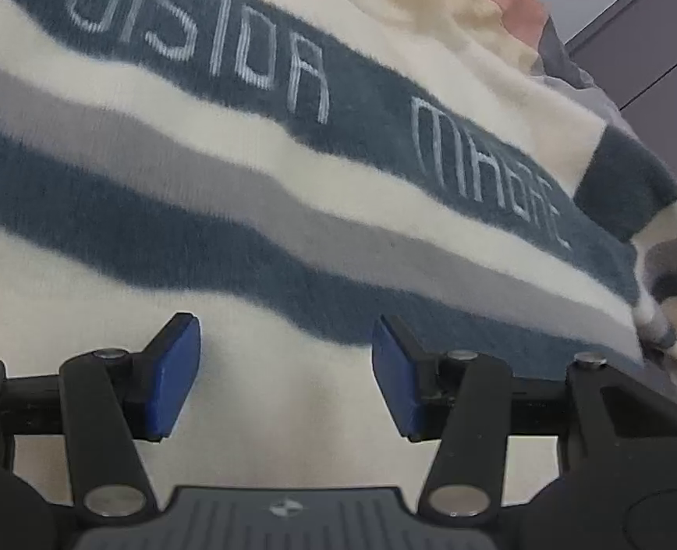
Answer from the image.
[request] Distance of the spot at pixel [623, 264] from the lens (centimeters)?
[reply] 40.9 centimeters from the camera.
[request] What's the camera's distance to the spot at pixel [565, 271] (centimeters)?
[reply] Somewhere near 33.0 centimeters.
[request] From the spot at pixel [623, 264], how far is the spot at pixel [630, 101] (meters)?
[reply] Straight line: 1.295 meters.
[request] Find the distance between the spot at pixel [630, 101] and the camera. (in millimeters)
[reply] I'd say 1452 millimeters.
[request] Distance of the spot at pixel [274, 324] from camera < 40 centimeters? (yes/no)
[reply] Yes
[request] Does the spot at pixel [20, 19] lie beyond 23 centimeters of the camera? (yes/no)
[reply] No
